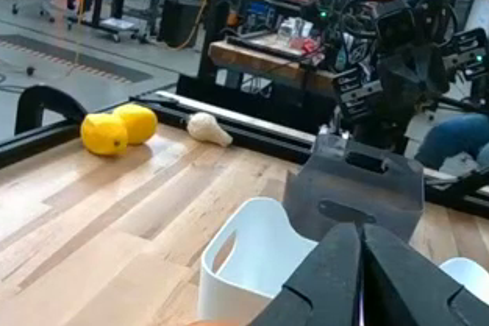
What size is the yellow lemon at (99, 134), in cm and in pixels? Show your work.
Physical size ≈ 5.2 cm
Edge pixels: (82, 134), (127, 134)
Size in pixels = 127 − 82 = 45 px
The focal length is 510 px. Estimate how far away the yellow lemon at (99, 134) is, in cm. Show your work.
Distance = focal length × physical size ÷ size in pixels = 510 × 5.2 ÷ 45 = 58.9 cm
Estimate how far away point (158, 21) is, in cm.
551.3
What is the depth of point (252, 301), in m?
0.283
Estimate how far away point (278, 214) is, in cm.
41.6
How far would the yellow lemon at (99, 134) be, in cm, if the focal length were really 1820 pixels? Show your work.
Distance = focal length × physical size ÷ size in pixels = 1820 × 5.2 ÷ 45 = 210.3 cm
